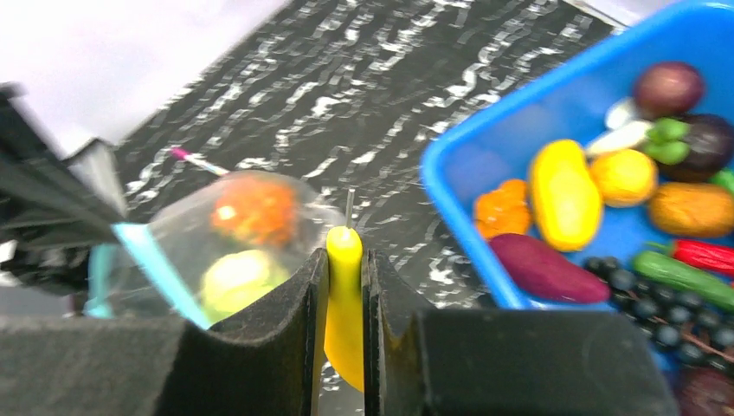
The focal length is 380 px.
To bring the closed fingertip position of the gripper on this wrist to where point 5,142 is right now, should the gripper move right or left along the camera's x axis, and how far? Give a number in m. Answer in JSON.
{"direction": "left", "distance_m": 0.220}

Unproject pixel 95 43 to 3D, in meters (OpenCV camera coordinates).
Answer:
(-0.439, -0.271, 0.600)

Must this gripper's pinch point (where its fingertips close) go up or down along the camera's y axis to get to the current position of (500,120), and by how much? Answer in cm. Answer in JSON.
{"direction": "up", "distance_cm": 10.2}

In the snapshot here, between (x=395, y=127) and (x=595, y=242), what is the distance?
0.925 ft

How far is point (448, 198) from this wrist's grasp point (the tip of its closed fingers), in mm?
197

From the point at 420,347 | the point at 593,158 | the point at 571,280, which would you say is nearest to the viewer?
the point at 420,347

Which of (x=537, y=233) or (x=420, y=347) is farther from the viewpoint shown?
(x=537, y=233)

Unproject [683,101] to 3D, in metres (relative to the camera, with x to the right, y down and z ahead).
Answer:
(0.292, -0.102, 0.343)

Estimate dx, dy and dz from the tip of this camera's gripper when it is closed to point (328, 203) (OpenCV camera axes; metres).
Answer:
(-0.045, -0.029, 0.361)

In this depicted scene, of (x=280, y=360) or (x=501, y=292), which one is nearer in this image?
(x=280, y=360)

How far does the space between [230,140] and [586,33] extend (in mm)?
538

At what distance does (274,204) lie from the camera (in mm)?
472

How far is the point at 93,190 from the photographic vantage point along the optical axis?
0.868 ft

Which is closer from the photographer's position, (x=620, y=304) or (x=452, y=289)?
(x=620, y=304)

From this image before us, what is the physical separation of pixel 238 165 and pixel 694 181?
0.562 metres

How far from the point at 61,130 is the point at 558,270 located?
32.18 inches

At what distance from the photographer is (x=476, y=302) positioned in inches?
16.04

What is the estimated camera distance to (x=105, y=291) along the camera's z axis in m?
0.299

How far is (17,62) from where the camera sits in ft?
1.850

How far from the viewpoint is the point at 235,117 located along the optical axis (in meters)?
0.628

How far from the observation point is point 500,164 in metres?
0.402

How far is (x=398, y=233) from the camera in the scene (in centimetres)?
46.4

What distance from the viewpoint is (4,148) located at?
23.5cm

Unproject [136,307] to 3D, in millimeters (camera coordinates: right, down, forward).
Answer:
(-199, 82, 320)

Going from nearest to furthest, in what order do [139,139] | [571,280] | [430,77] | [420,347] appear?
[420,347] < [571,280] < [430,77] < [139,139]

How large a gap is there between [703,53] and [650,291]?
0.730ft

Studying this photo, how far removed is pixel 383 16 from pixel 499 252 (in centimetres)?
44.8
